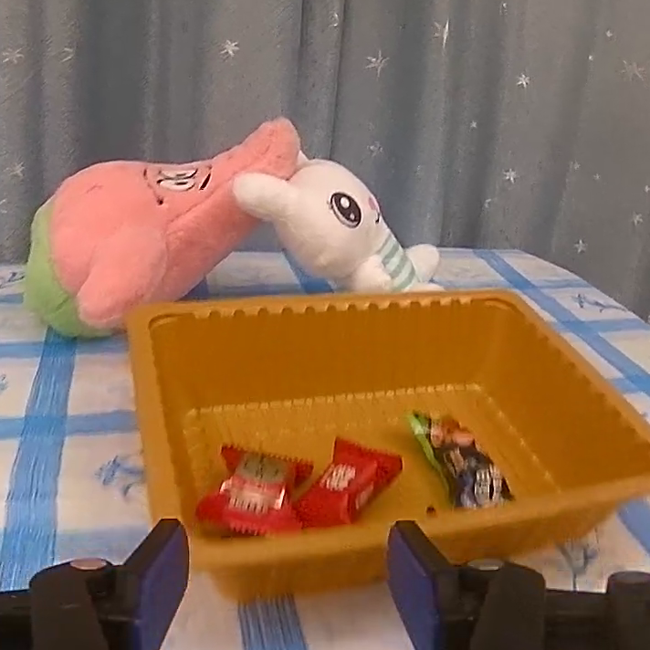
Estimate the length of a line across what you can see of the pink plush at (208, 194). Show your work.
True span ≈ 20.8 cm
Edge pixels: (53, 271), (299, 150)
Span in the image = √((299 − 53)² + (271 − 150)²) = 274 px
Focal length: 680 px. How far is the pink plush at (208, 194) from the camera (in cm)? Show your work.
Depth = focal length × true span / span in the image = 680 × 20.8 / 274 = 51.6 cm
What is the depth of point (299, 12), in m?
0.63
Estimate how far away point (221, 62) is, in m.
0.62
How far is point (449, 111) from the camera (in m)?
0.71
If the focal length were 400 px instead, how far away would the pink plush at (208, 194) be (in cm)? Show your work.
Depth = focal length × true span / span in the image = 400 × 20.8 / 274 = 30.4 cm
